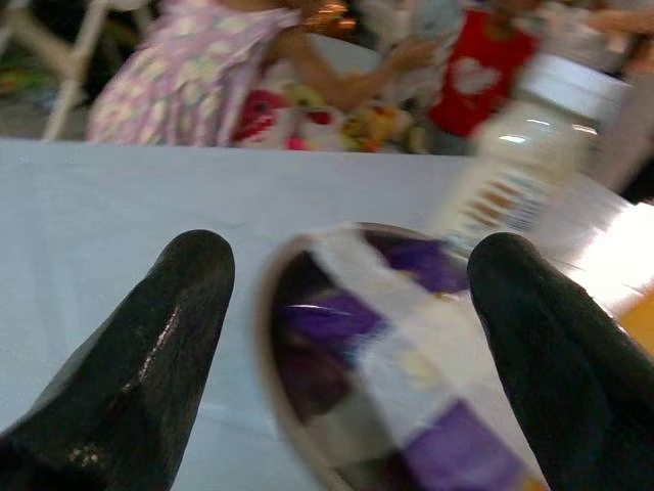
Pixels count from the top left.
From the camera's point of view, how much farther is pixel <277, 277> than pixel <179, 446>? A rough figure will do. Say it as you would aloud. ten centimetres
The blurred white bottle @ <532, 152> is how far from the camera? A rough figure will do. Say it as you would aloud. eighteen centimetres
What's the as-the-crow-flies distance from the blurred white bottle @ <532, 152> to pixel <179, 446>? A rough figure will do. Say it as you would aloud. seventeen centimetres
